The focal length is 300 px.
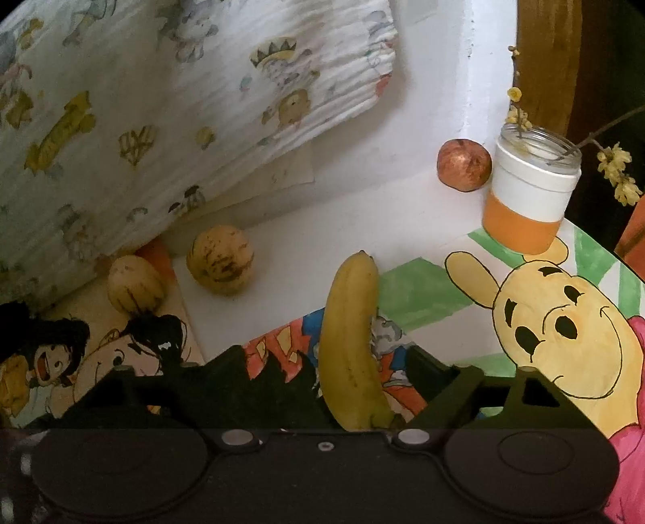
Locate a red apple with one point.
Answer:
(464, 165)

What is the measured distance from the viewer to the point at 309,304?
0.222 m

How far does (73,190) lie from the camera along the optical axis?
0.161m

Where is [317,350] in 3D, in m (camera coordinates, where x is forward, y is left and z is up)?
(0.195, 0.006, -0.048)

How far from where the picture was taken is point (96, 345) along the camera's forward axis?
203mm

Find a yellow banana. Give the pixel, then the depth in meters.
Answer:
(351,343), 0.165 meters

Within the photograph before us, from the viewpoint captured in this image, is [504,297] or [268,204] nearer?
[504,297]

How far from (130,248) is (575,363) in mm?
374

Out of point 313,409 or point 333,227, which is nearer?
point 313,409

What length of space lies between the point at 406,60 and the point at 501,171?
0.507ft

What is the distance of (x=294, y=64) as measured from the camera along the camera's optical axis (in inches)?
7.14

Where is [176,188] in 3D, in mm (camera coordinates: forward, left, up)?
(216, 120, 72)

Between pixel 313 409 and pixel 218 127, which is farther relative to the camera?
pixel 218 127

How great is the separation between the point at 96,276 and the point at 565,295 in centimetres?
42.4

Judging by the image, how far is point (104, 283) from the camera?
9.35 inches

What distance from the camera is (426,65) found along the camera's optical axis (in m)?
0.260

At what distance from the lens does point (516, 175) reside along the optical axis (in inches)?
7.91

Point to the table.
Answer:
(565,322)

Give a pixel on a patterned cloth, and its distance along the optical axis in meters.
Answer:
[162, 101], 0.169 meters

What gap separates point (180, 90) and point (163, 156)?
0.175ft

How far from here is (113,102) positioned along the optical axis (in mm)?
142
